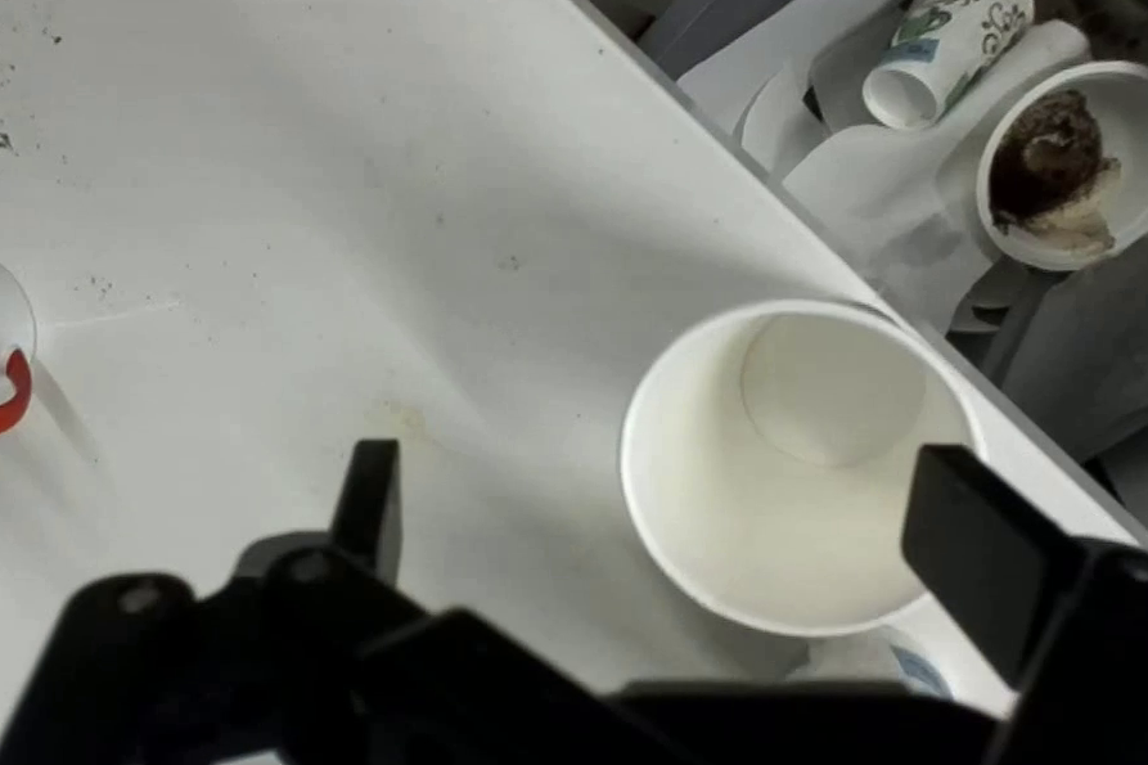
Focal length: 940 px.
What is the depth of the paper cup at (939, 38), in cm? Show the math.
Real size: about 7.4 cm
Edges: (908, 9), (978, 76)
Apparent size = sqrt((978 - 908)^2 + (76 - 9)^2) = 97 px
Depth = focal length * real size / apparent size = 940 * 7.4 / 97 = 71.7 cm
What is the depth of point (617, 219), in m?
0.354
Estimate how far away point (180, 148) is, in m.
0.432
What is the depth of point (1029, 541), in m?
0.127
